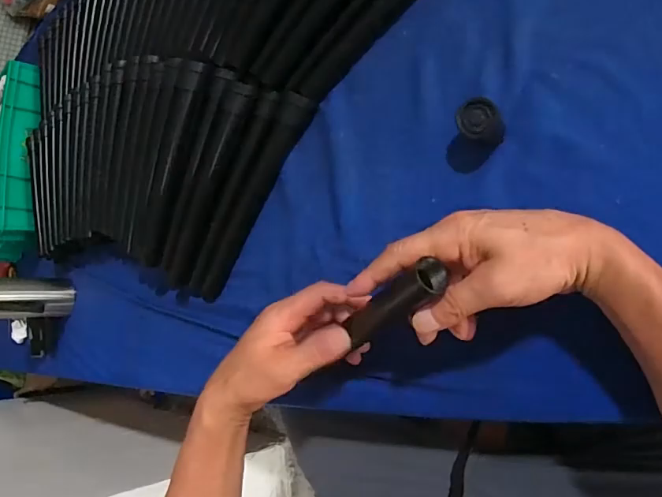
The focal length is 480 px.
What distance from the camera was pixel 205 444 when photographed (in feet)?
1.20

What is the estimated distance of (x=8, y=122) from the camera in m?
0.80

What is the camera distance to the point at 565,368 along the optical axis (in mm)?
324

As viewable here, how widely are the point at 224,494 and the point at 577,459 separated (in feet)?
1.12

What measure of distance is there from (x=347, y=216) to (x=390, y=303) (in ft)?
0.41

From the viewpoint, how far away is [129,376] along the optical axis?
0.64m

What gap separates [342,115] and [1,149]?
73.0cm

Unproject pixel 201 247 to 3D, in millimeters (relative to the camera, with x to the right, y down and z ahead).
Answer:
(-146, -3, 538)

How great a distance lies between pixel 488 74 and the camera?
15.00 inches

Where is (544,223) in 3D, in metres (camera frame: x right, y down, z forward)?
(0.130, -0.019, 0.275)

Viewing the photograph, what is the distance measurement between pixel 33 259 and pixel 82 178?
459mm

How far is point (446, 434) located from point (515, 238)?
332 millimetres

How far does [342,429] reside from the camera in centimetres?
57.3

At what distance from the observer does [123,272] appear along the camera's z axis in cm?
67.2

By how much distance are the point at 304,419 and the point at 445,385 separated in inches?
10.75

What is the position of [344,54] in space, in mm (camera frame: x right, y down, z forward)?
(14, -197, 461)

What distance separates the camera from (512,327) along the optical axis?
13.18 inches

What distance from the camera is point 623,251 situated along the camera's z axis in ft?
0.83
